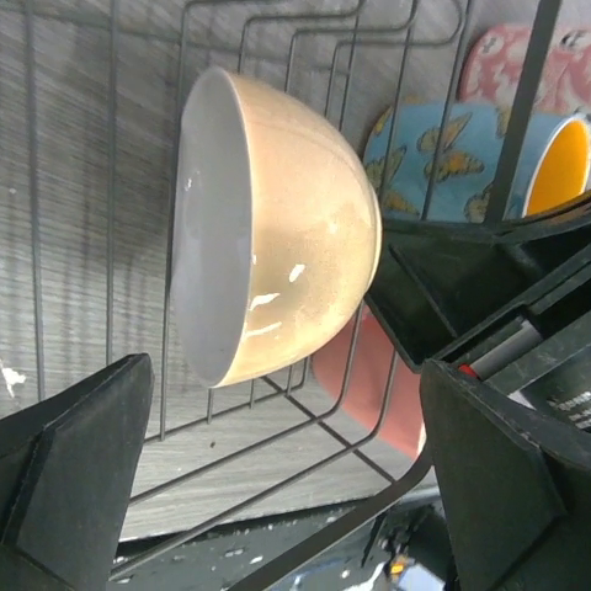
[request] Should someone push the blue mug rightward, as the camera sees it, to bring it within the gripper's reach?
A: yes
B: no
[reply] B
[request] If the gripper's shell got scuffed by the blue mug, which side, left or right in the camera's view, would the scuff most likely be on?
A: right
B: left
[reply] A
